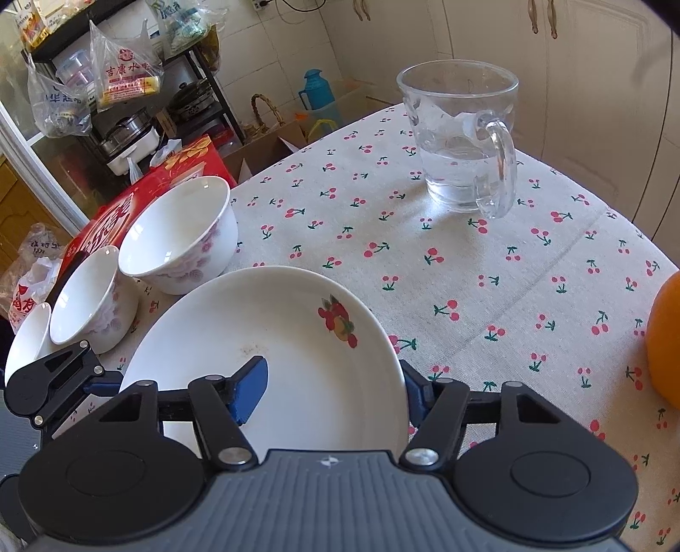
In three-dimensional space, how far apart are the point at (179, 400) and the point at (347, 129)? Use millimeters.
The distance from the point at (179, 400) to the point at (347, 129) is 341 mm.
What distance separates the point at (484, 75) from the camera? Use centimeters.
The estimated depth of the point at (484, 75) from the camera is 16.0 cm.
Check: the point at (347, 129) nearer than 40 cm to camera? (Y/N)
Y
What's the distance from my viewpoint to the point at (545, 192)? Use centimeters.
The point at (545, 192) is at a depth of 20.0 cm.
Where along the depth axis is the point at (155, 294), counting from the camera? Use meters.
The depth of the point at (155, 294) is 0.264 m.
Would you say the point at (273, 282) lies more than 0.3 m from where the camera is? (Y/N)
N
